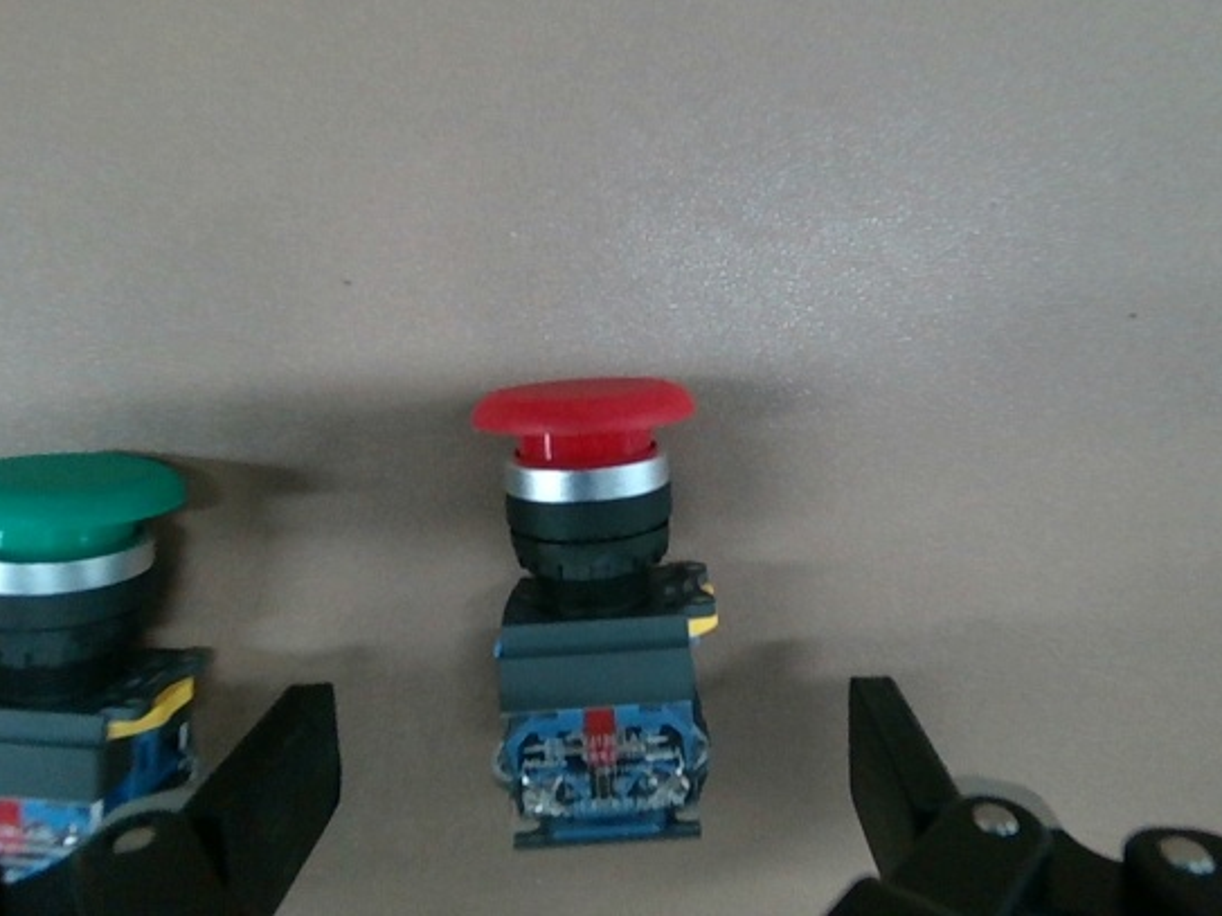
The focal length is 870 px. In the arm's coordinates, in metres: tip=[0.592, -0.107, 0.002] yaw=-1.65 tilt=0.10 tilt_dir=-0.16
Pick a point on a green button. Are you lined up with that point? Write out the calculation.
Green button: at (59, 590)
Spot straight below the gripper: (593, 696)
Gap right in the image ≈ -0.091 m
Gap up in the image ≈ 0.025 m
Image right, in the arm's axes = (cos(yaw), sin(yaw)) = (cos(-1.65), sin(-1.65)) = (-0.079, -0.997)
Image up, in the arm's axes = (-sin(yaw), cos(yaw)) = (0.997, -0.079)
Move = gap right · image right + gap up · image up = -0.091 · (-0.079, -0.997) + 0.025 · (0.997, -0.079) = (0.032, 0.089) m
Target = tip + move = (0.592, -0.107) + (0.032, 0.089) = (0.624, -0.018) m
Length of the move = √(0.032² + 0.089²) = 0.095 m
Lined up (within 0.02 m)? 0.095 ≥ 0.02, so no
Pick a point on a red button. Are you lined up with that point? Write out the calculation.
Red button: at (586, 579)
Spot straight below the gripper: (593, 696)
Gap right in the image ≈ -0.001 m
Gap up in the image ≈ 0.024 m
Image right, in the arm's axes = (cos(yaw), sin(yaw)) = (cos(-1.65), sin(-1.65)) = (-0.079, -0.997)
Image up, in the arm's axes = (-sin(yaw), cos(yaw)) = (0.997, -0.079)
Move = gap right · image right + gap up · image up = -0.001 · (-0.079, -0.997) + 0.024 · (0.997, -0.079) = (0.024, -0.001) m
Target = tip + move = (0.592, -0.107) + (0.024, -0.001) = (0.616, -0.108) m
Length of the move = √(0.024² + (-0.001)²) = 0.024 m
Lined up (within 0.02 m)? 0.024 ≥ 0.02, so no
